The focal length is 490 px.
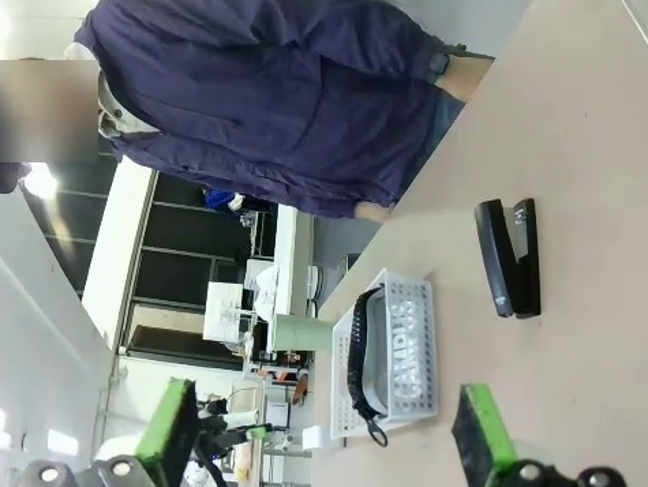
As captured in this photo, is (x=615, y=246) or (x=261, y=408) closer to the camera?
(x=615, y=246)

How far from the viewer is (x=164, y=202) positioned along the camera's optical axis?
16.879ft

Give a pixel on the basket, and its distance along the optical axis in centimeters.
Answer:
[408,298], 69.8 centimeters

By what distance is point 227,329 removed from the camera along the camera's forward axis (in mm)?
4034

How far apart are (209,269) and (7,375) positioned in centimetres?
269.1

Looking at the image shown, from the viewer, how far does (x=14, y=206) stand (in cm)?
249.7

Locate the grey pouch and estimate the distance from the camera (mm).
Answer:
(379, 362), 670 mm

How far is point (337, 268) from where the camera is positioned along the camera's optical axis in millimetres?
3675

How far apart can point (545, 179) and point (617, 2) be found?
0.191 meters

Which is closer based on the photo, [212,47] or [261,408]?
[212,47]

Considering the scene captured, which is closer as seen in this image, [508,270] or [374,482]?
[508,270]

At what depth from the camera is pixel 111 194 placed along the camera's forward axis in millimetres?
4923

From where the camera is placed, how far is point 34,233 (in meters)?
2.818

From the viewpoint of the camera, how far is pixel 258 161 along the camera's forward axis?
914 mm

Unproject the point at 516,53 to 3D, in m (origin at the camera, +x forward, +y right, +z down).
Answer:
(0.525, 0.229, -0.222)

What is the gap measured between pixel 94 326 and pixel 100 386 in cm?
66.5

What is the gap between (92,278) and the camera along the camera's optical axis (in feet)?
15.103

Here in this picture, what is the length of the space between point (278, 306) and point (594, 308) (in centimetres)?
173.5

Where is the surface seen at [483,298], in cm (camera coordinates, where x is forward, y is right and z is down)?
(55.7, 18.7, 6.4)
